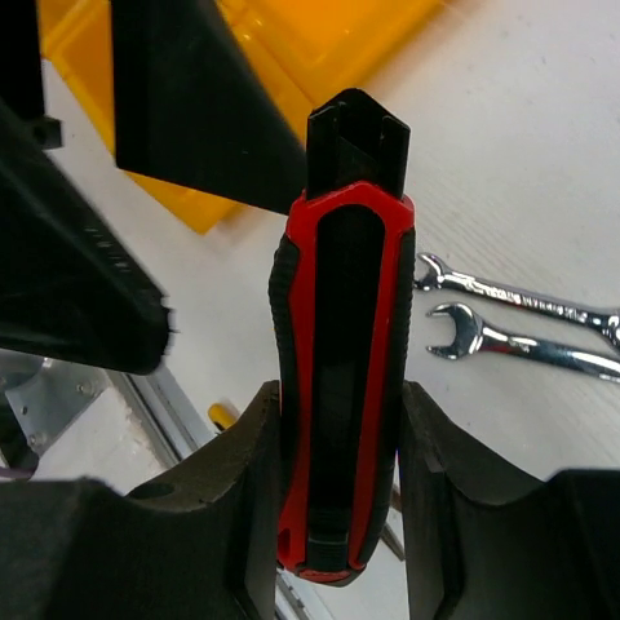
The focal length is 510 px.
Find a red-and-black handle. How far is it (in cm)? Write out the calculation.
Location: (342, 271)
Endpoints: (277, 332), (405, 341)
Apparent size = sqrt((405 - 277)**2 + (341 - 332)**2) = 128 px
Physical size ~ 3.0 cm
Distance from the camera = focal length * physical size / apparent size = 510 * 3.0 / 128 = 12.0 cm
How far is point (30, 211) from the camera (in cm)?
6.8
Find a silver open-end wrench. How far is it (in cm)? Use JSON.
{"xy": [615, 323], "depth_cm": 27.6}
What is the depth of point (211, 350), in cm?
36.3
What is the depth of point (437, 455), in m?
0.088
